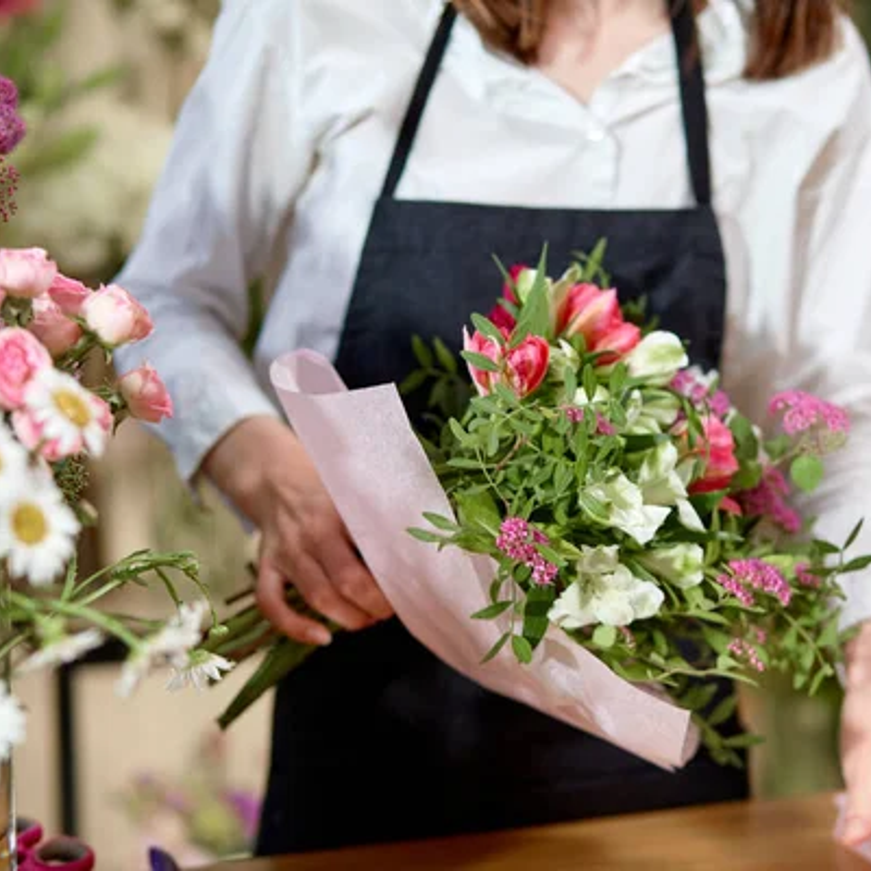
The estimated depth of the white daisy at column 33, row 532 from the camera is 1.23 metres.
The estimated depth of the white flower at column 604, row 593 from the camera is 1.49 metres.
The estimated depth of the bouquet at column 608, row 508 from the camera is 1.48 metres.
The estimated depth of the pink wrapping paper at column 451, row 578 from the camera is 1.51 metres.
The actual length of the white flower at column 604, row 593 is close to 0.07 metres.
